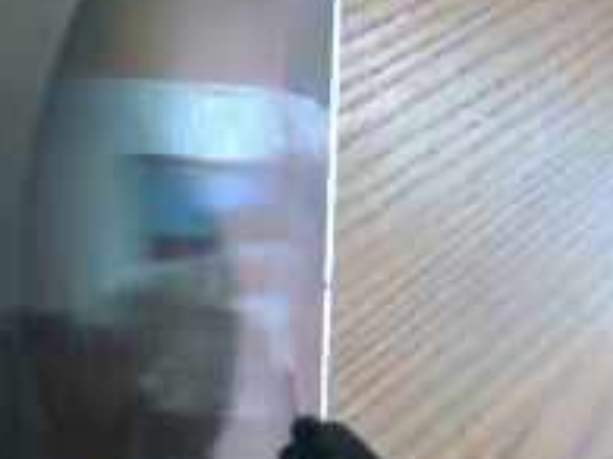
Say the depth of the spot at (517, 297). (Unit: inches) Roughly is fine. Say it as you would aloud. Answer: Eight inches
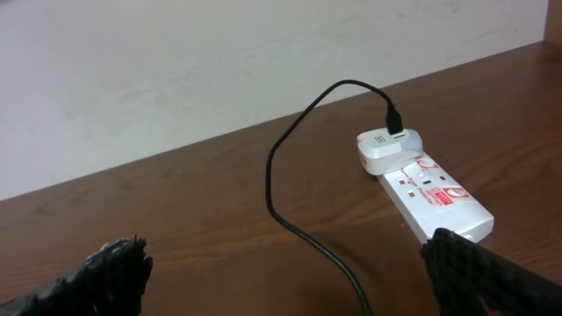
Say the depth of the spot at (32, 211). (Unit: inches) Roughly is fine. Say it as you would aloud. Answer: Twenty-three inches
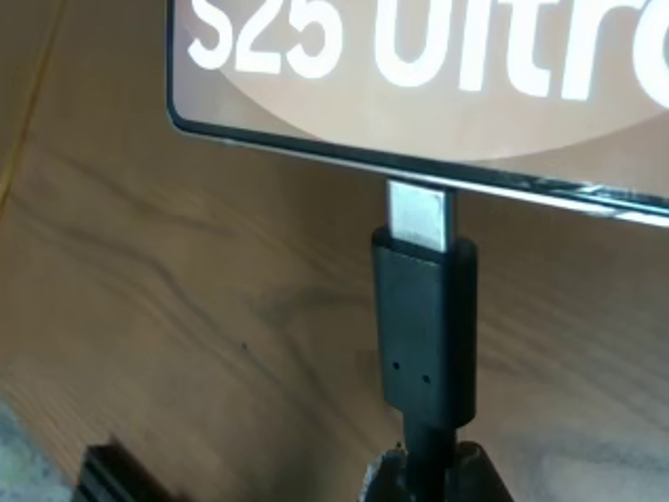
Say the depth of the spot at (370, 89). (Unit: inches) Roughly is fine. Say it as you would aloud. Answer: Three inches
